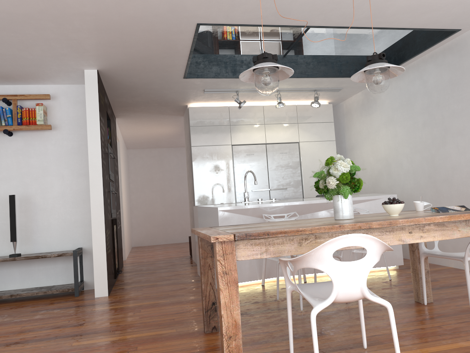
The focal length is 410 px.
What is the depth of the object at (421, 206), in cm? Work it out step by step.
Edges: (414, 205), (432, 204)
Real size ~ 13.7 cm
Size in pixels = sqrt((432 - 414)**2 + (205 - 204)**2) = 18 px
Depth = focal length * real size / size in pixels = 410 * 13.7 / 18 = 312.1 cm
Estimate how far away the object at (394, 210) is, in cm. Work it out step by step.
Edges: (382, 206), (404, 205)
Real size ~ 15.2 cm
Size in pixels = sqrt((404 - 382)**2 + (206 - 205)**2) = 22 px
Depth = focal length * real size / size in pixels = 410 * 15.2 / 22 = 283.3 cm
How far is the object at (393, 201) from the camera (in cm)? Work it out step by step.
Edges: (382, 203), (404, 202)
Real size ~ 15.3 cm
Size in pixels = sqrt((404 - 382)**2 + (203 - 202)**2) = 22 px
Depth = focal length * real size / size in pixels = 410 * 15.3 / 22 = 285.1 cm
